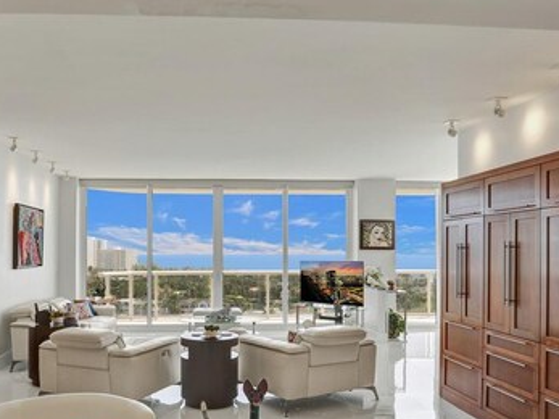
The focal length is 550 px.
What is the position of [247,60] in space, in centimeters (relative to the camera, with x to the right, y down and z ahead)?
(-23, -99, 371)

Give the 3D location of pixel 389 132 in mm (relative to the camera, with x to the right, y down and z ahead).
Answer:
(1161, -816, 6131)

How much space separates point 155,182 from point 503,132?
6126mm

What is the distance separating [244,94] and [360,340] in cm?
256

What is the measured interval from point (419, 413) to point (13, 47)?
14.6ft

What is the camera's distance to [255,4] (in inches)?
90.0

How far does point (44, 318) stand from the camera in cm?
595

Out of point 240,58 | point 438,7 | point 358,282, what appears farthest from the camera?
point 358,282

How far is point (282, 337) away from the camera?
30.0 feet

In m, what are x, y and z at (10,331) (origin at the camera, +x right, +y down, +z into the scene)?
(-3.31, 1.50, 6.37)

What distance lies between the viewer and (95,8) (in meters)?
2.31

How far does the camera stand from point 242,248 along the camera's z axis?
9940 millimetres

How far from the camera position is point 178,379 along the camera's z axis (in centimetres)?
555

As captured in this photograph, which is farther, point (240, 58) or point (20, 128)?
point (20, 128)

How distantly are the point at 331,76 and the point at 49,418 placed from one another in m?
2.93

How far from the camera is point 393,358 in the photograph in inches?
295

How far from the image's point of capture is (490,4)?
2.36m

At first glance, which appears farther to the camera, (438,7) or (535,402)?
(535,402)

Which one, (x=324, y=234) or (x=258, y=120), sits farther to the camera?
(x=324, y=234)

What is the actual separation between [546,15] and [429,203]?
889 cm

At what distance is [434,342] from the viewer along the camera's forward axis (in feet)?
29.1

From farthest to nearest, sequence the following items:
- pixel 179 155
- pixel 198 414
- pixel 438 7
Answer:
pixel 179 155 → pixel 198 414 → pixel 438 7

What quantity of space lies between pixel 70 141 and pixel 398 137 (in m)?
3.78
